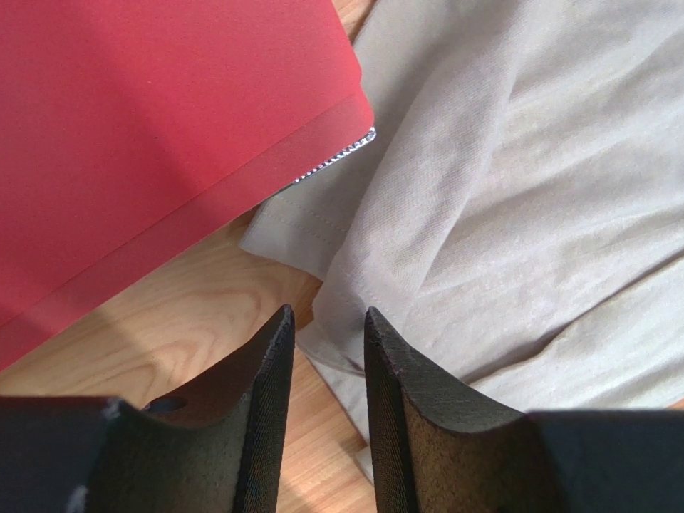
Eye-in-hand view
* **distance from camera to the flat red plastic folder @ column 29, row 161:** 4 in.
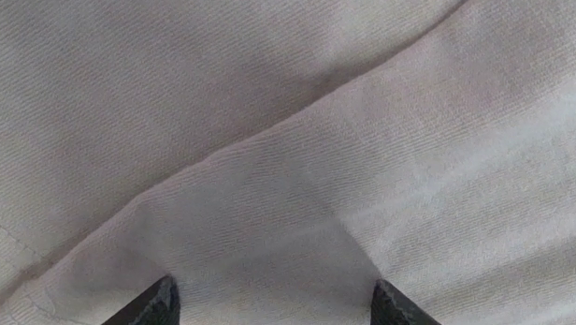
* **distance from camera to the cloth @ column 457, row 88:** 5 in.
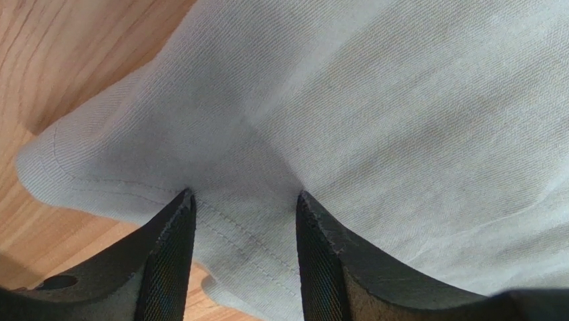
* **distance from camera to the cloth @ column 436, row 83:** 5 in.
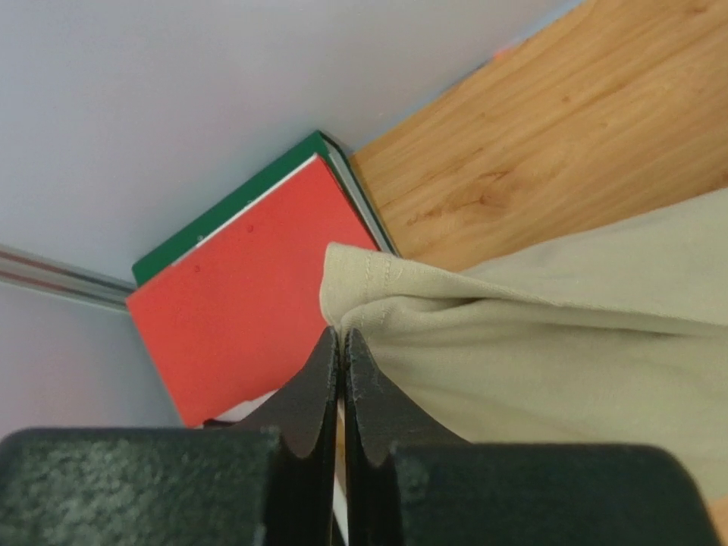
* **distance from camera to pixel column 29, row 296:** 23 in.
